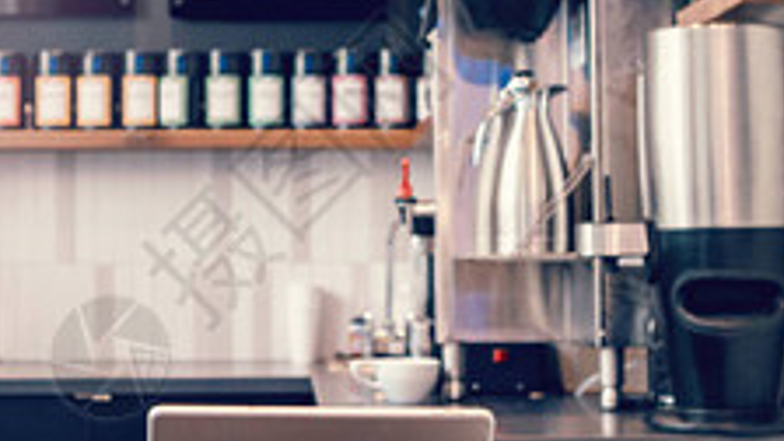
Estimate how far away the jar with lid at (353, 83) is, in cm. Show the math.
Edge pixels: (351, 48), (350, 128)
Real span ≈ 23.2 cm
Apparent span = √((351 − 350)² + (128 − 48)²) = 80 px
Focal length ≈ 1430 px
Depth = focal length × real span / apparent span = 1430 × 23.2 / 80 = 414.7 cm
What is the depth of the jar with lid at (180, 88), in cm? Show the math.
Edge pixels: (177, 49), (177, 128)
Real span ≈ 23.0 cm
Apparent span = 128 − 49 = 79 px
Depth = focal length × real span / apparent span = 1430 × 23.0 / 79 = 416.3 cm
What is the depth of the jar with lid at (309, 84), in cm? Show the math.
Edge pixels: (310, 50), (309, 128)
Real span ≈ 22.8 cm
Apparent span = √((310 − 309)² + (128 − 50)²) = 78 px
Depth = focal length × real span / apparent span = 1430 × 22.8 / 78 = 418.0 cm
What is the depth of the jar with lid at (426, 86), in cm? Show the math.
Edge pixels: (426, 49), (422, 124)
Real span ≈ 21.0 cm
Apparent span = √((426 − 422)² + (124 − 49)²) = 75 px
Depth = focal length × real span / apparent span = 1430 × 21.0 / 75 = 400.4 cm
